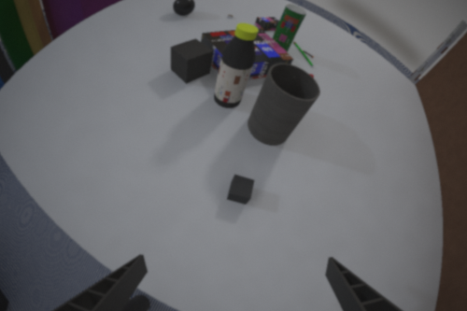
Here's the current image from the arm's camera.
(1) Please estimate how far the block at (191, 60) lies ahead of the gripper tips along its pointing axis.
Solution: 24.0 cm.
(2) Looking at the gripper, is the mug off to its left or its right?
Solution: Right.
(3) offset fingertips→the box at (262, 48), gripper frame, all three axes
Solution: 3.7 cm right, 27.4 cm up, 33.1 cm forward.
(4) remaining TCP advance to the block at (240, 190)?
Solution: 16.2 cm.
